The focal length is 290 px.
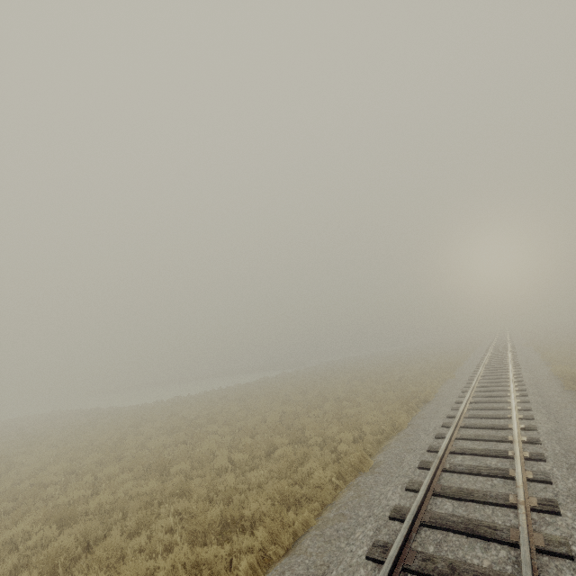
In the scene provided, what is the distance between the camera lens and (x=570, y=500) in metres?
5.04

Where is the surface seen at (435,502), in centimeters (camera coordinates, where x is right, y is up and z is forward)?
(283, -413, 554)

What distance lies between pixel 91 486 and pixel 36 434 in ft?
62.4

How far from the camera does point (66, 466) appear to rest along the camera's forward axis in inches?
468

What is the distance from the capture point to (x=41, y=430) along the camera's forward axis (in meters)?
22.5

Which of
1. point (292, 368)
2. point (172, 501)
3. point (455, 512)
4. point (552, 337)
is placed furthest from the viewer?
point (292, 368)

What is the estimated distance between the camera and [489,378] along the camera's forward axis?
15914mm

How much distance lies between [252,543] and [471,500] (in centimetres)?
429

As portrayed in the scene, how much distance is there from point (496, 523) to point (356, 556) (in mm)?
2342

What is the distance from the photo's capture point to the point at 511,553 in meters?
4.12

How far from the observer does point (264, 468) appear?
920cm

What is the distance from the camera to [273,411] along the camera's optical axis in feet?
57.7

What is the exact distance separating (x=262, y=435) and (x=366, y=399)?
679 cm

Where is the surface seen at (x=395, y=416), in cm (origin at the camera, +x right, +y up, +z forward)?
(435, -519, 1166)

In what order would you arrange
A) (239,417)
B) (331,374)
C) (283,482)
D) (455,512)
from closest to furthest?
(455,512) < (283,482) < (239,417) < (331,374)

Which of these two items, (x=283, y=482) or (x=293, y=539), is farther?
(x=283, y=482)

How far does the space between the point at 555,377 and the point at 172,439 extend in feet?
65.4

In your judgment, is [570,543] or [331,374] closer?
[570,543]

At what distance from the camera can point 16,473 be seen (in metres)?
13.2

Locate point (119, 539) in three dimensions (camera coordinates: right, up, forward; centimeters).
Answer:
(-385, -574, 657)

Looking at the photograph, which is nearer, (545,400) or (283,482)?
(283,482)
